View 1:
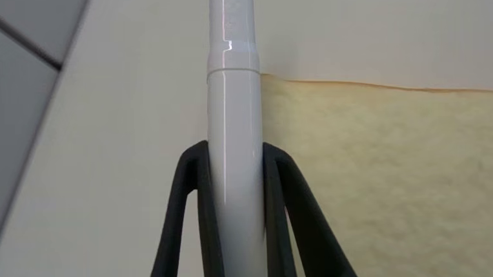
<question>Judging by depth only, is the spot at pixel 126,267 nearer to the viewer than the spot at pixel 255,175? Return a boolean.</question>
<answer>false</answer>
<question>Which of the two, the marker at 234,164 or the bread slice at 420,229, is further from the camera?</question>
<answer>bread slice</answer>
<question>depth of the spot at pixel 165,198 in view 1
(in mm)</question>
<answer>196</answer>
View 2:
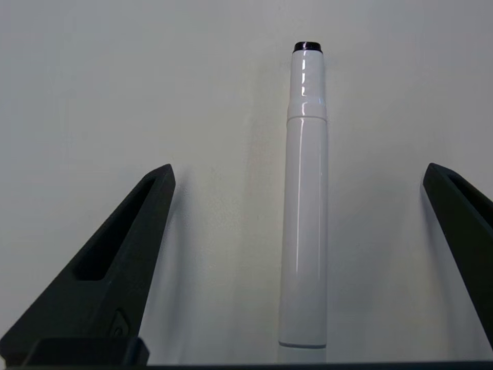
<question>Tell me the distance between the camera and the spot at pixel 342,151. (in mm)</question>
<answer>130</answer>
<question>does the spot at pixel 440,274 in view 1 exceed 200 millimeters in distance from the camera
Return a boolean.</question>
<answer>false</answer>
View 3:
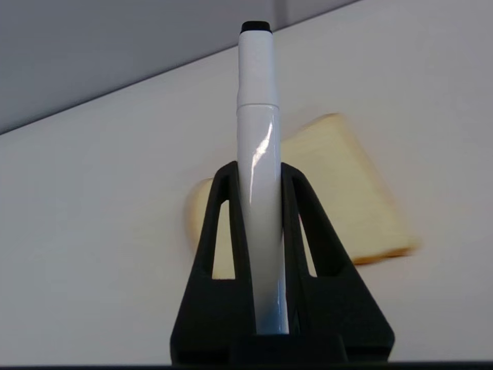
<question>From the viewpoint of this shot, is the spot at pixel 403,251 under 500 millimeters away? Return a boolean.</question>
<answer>true</answer>
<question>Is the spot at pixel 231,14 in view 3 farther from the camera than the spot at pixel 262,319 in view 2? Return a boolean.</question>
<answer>true</answer>
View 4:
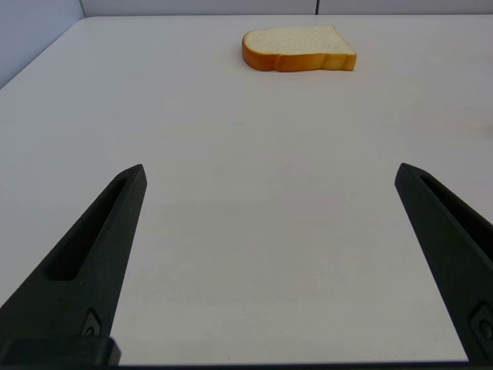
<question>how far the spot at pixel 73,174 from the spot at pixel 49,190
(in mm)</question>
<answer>22</answer>
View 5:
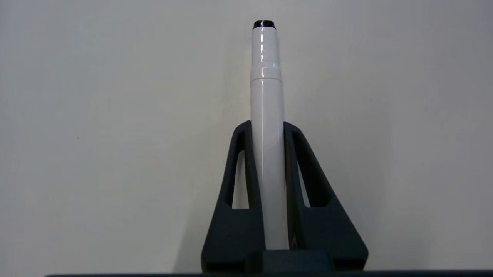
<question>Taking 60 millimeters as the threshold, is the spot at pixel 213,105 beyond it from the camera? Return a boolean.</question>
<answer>true</answer>
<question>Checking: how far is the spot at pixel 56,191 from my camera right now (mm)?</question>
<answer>116</answer>
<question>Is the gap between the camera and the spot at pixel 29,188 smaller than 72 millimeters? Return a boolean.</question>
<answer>false</answer>
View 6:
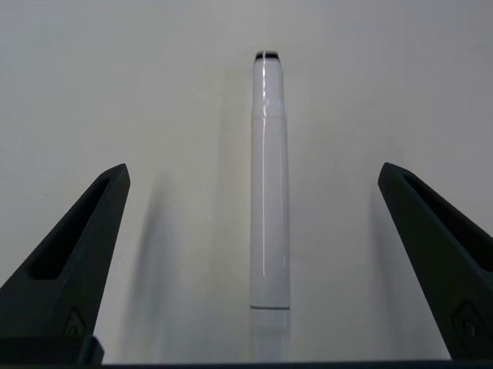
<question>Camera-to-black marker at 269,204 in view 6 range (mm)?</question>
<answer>137</answer>
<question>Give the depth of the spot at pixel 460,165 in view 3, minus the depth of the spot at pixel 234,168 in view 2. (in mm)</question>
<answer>115</answer>
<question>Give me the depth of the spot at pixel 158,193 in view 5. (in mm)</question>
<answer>115</answer>
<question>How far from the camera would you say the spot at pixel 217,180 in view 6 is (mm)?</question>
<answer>149</answer>
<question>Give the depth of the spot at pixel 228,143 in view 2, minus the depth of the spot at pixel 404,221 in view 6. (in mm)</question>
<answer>31</answer>
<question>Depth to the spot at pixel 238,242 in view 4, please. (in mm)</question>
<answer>216</answer>
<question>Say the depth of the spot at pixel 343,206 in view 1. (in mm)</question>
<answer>152</answer>
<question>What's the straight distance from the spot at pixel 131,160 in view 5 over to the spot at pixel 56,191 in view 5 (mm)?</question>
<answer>38</answer>
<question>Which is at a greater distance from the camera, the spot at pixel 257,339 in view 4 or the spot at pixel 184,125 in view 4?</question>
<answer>spot at pixel 184,125 in view 4</answer>
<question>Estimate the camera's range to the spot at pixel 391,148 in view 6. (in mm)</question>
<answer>154</answer>
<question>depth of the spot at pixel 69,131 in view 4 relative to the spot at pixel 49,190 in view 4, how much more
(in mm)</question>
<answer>60</answer>
